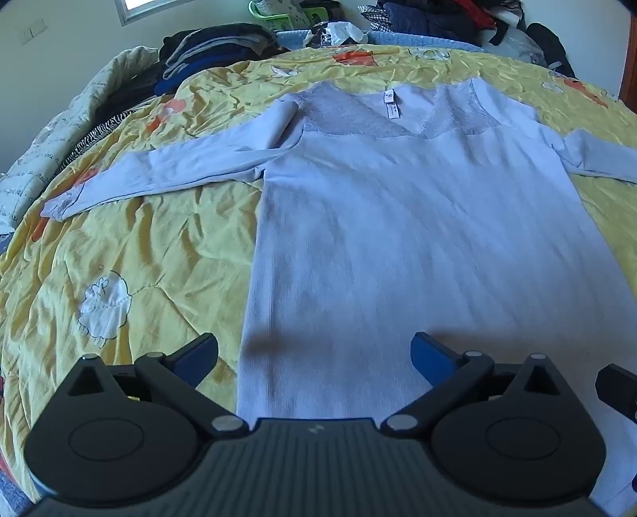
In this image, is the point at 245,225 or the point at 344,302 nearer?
the point at 344,302

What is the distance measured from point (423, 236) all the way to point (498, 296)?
68 mm

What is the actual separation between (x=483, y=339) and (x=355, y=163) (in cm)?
18.4

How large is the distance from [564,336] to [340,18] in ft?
8.85

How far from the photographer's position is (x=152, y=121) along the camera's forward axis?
42.6 centimetres

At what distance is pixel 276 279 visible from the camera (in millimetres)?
193

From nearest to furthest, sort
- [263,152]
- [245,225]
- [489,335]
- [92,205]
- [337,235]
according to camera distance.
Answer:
[489,335]
[337,235]
[245,225]
[263,152]
[92,205]

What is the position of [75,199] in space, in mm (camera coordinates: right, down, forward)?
(-375, -102, 345)

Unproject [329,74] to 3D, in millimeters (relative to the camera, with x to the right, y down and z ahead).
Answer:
(24, -318, 427)

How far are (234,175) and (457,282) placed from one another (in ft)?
0.70

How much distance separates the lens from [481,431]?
0.168 feet

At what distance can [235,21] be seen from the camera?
1618 millimetres

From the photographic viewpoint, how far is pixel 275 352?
6.40 inches

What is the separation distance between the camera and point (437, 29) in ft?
3.39

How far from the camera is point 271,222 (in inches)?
8.89

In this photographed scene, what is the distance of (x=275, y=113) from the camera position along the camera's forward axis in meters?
0.31

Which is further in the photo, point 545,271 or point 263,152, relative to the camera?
point 263,152

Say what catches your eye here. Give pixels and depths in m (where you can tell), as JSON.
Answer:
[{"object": "yellow bedspread", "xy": [139, 247], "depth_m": 0.234}, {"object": "quilt", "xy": [52, 139]}]
